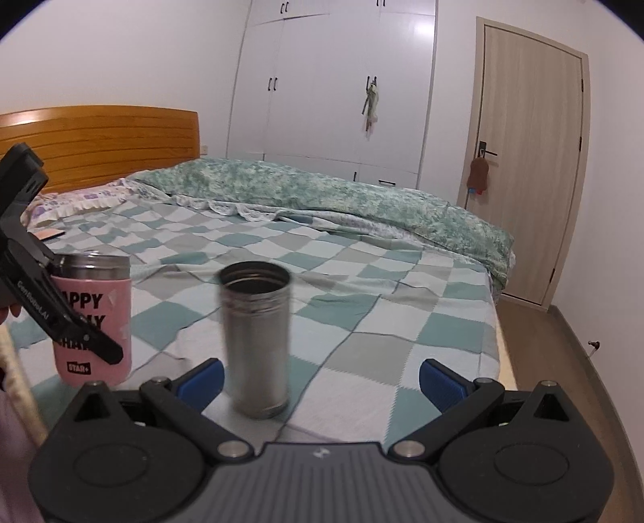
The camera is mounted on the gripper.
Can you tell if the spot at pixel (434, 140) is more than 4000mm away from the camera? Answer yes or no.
No
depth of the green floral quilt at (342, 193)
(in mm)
1019mm
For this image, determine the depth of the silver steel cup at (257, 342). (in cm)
23cm
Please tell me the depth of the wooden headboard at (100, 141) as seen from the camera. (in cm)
123cm
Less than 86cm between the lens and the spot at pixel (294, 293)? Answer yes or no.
Yes
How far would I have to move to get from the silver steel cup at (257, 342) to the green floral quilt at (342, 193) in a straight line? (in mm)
883mm
